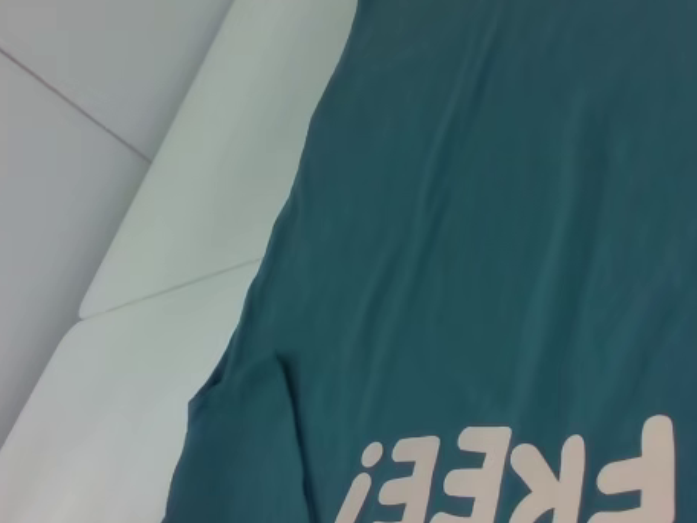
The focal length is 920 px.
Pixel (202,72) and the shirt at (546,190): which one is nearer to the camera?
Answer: It's the shirt at (546,190).
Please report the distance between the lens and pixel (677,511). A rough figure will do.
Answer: 32 cm.
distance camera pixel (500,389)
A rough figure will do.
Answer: Roughly 41 cm from the viewpoint.
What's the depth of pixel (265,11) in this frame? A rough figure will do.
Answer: The camera is 101 cm from pixel (265,11).
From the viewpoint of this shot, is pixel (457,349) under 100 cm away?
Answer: yep
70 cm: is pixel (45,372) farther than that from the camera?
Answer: yep
